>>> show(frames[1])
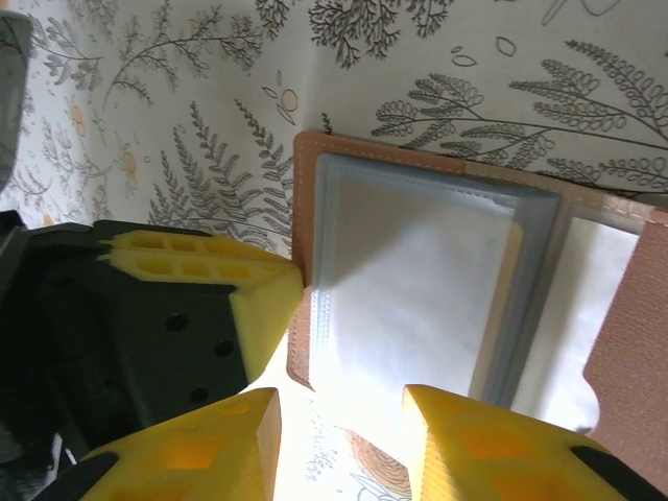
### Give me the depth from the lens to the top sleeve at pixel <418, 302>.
Approximately 11.5 cm.

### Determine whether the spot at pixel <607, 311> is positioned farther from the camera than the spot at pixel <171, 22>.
no

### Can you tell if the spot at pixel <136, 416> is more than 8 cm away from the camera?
yes

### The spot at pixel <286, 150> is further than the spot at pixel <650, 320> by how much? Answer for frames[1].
Roughly 6.5 cm.

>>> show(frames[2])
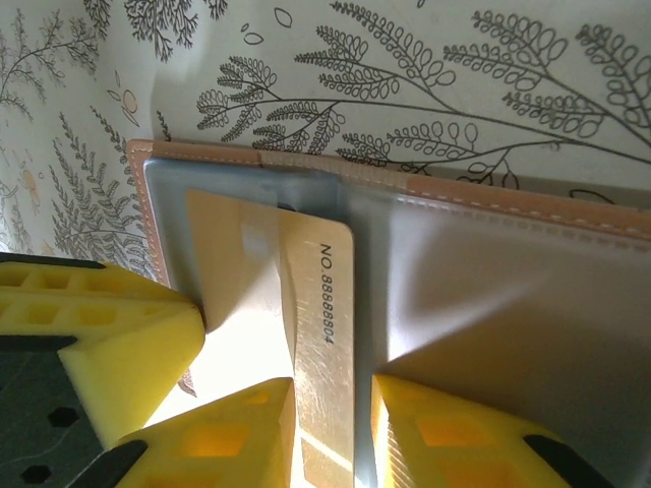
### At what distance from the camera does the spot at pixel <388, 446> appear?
Somewhere near 7.1 cm.

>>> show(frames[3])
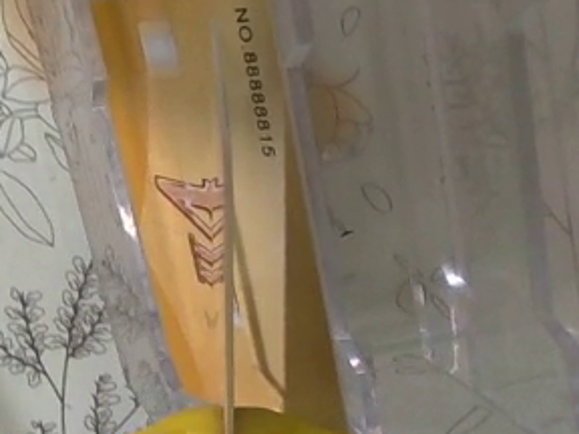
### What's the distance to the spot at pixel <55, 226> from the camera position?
About 17.4 cm.

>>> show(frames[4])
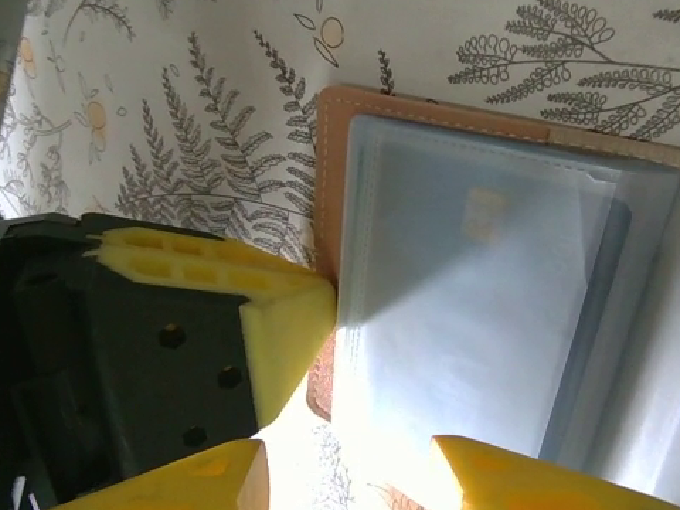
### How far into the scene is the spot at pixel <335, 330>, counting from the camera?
About 15.9 cm.

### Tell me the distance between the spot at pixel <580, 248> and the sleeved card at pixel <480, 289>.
About 2.3 cm apart.

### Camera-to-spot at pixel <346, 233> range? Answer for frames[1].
I'd estimate 12.5 cm.

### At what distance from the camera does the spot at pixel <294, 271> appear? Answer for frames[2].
The camera is 9.1 cm from the spot at pixel <294, 271>.

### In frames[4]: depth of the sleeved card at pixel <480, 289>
The sleeved card at pixel <480, 289> sits about 11.6 cm away.

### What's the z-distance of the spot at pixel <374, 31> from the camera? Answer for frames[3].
16.6 cm.

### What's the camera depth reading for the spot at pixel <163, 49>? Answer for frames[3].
The depth is 12.5 cm.

